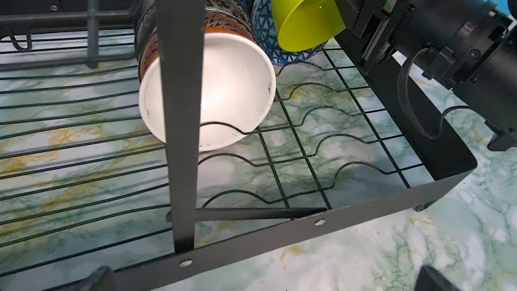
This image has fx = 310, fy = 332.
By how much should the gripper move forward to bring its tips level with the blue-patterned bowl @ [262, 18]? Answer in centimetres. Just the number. 28.5
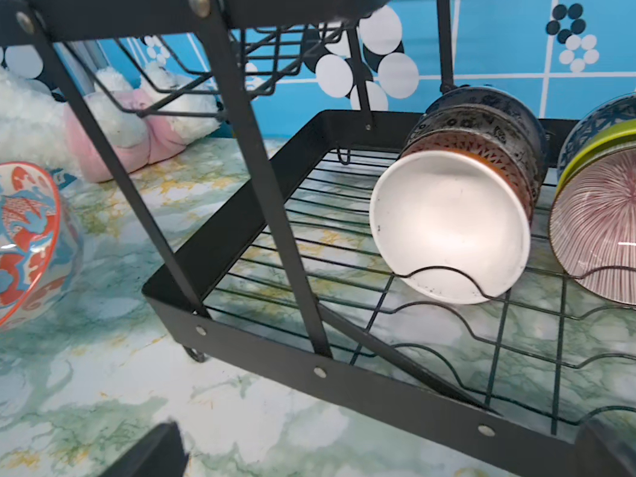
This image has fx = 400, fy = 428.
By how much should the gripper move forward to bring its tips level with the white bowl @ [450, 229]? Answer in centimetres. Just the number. 23.0
